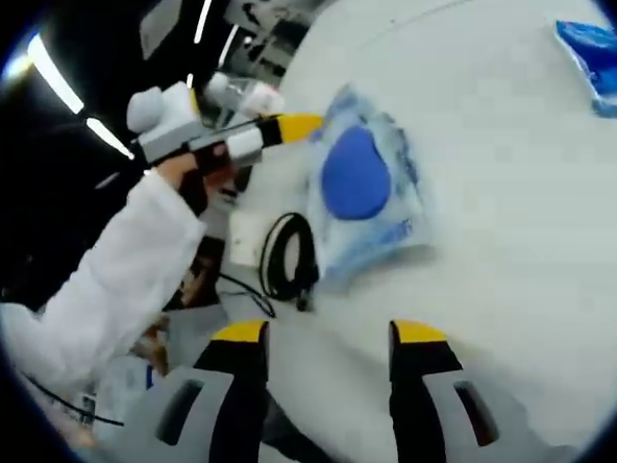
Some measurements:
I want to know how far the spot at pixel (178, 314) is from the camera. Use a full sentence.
The camera sees the spot at pixel (178, 314) at a depth of 47.0 centimeters.

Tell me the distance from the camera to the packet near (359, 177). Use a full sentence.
Seen from the camera, the packet near (359, 177) lies at a depth of 19.1 centimeters.

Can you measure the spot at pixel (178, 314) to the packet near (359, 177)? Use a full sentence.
A straight line from the spot at pixel (178, 314) to the packet near (359, 177) would be 54.1 centimeters long.

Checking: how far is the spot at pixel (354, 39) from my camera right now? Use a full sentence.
The range from the camera to the spot at pixel (354, 39) is 28.8 centimeters.

